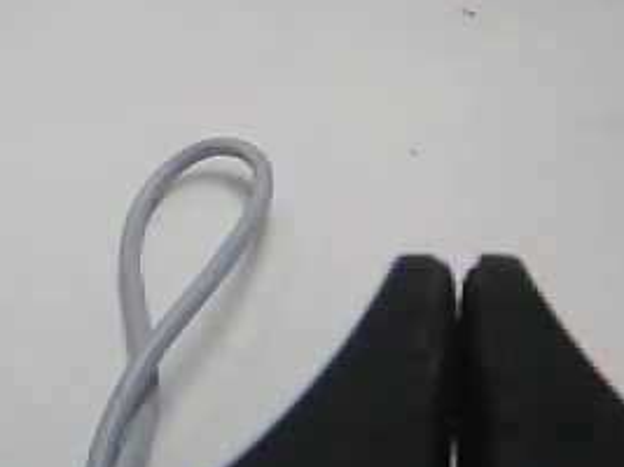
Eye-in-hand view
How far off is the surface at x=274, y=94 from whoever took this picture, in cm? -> 47.5 cm
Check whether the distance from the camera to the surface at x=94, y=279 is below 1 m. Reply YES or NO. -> YES
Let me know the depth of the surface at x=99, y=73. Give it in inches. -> 20.2 in
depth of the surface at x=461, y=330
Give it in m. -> 0.101 m
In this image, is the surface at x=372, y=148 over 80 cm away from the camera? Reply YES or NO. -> NO
